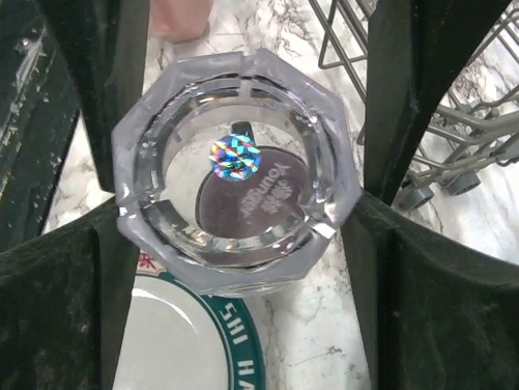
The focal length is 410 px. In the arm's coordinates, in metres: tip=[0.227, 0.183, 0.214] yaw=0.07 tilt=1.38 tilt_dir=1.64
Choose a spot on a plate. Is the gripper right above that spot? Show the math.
Plate: at (188, 340)
Where the gripper would land: (243, 193)
Gap right in the image ≈ -0.040 m
Gap up in the image ≈ -0.038 m
Image right, in the arm's axes = (cos(yaw), sin(yaw)) = (cos(0.07), sin(0.07)) = (0.998, 0.070)
Image up, in the arm's axes = (-sin(yaw), cos(yaw)) = (-0.070, 0.998)
Move = gap right * image right + gap up * image up = -0.040 * (0.998, 0.070) + (-0.038) * (-0.070, 0.998) = (-0.037, -0.041) m
Target = tip + move = (0.227, 0.183) + (-0.037, -0.041) = (0.190, 0.142) m
Length of the move = sqrt((-0.037)^2 + (-0.041)^2) = 0.055 m
Lined up (within 0.02 m)? 0.055 >= 0.02, so no
